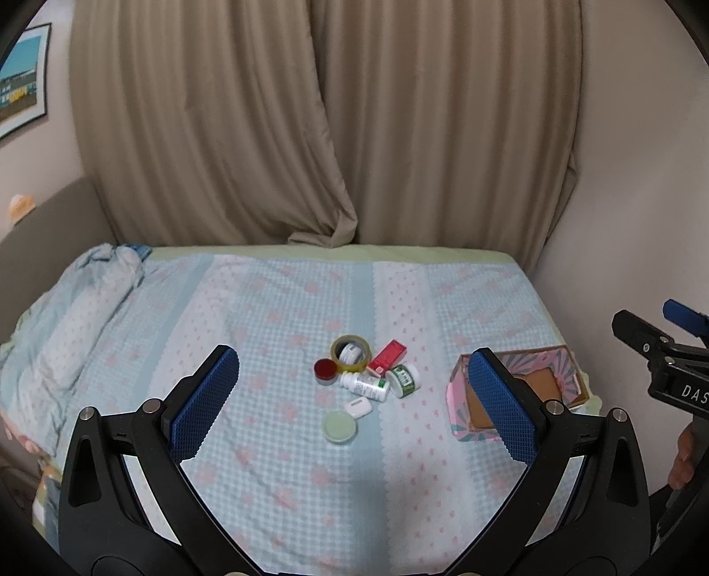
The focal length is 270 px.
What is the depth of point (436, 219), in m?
1.037
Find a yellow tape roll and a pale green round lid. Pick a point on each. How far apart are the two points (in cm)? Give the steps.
Yellow tape roll: at (348, 339), depth: about 69.1 cm
Pale green round lid: at (338, 425), depth: about 52.4 cm
Offset across the image: about 15.9 cm
Depth offset = 69.1 - 52.4 = 16.7 cm
Straight-line distance = sqrt(offset across the image^2 + depth offset^2) = sqrt(15.9^2 + 16.7^2) = 23.1 cm
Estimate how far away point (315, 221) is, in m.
1.027
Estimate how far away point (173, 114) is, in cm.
74.2
